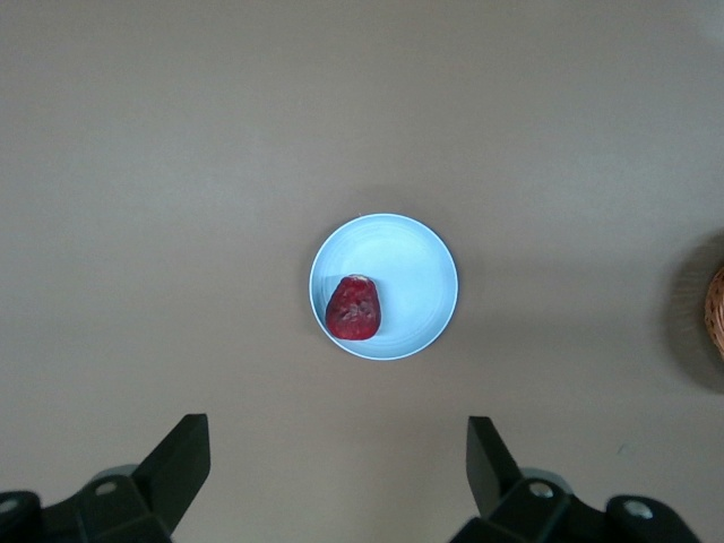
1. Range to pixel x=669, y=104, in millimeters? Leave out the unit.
585
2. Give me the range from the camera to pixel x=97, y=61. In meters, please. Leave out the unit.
0.571
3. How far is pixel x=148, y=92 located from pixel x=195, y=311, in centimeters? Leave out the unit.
30.1
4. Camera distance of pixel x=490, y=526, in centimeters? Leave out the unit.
8.6
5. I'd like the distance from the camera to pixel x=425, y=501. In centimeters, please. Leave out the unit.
65.9
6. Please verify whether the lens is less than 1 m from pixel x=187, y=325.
yes
